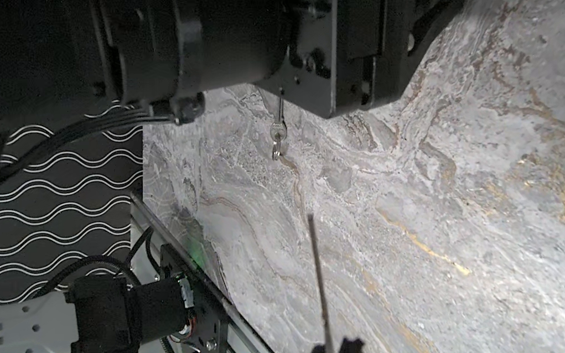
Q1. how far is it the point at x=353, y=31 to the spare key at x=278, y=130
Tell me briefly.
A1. Straight line: 20.1 cm.

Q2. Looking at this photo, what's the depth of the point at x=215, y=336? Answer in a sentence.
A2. I'd say 43.2 cm.

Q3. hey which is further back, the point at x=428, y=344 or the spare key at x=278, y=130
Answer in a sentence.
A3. The spare key at x=278, y=130 is the more distant one.

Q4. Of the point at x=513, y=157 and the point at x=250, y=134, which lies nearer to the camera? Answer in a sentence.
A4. The point at x=513, y=157 is nearer.

